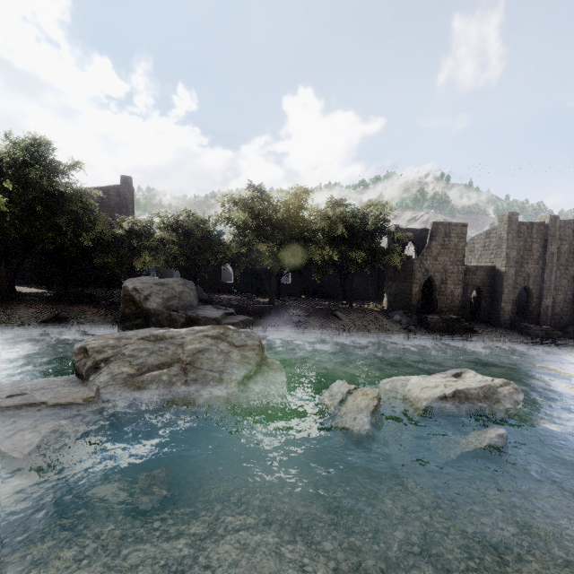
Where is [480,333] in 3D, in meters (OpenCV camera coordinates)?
(19.69, 4.70, 29.23)

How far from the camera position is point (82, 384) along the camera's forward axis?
1044cm

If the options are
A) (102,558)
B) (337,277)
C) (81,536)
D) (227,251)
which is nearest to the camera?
(102,558)

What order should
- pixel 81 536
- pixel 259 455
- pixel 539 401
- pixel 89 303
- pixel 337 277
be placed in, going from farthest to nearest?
pixel 337 277 → pixel 89 303 → pixel 539 401 → pixel 259 455 → pixel 81 536

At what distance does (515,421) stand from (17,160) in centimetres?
3525

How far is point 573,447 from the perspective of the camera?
11.4 m

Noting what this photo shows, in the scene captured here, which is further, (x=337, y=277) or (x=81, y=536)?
(x=337, y=277)

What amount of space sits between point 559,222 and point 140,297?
42.8m

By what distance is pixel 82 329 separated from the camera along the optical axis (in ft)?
60.7

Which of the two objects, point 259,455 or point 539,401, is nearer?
point 259,455

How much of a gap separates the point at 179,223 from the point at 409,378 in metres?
21.9

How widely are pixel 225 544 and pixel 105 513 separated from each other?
124 inches

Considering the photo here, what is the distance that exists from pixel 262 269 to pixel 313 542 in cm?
2301

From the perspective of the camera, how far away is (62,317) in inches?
752

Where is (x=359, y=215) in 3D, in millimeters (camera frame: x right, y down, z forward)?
(8278, -8175, 32906)

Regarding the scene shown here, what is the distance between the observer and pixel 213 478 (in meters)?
8.47

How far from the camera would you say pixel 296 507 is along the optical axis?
7.56 metres

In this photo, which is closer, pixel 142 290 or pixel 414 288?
pixel 142 290

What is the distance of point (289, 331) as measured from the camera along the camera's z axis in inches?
939

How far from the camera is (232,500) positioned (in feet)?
25.2

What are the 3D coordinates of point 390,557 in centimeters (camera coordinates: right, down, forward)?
(225, 587, 623)

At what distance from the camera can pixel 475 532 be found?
23.0ft

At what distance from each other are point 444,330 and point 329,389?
2127 centimetres
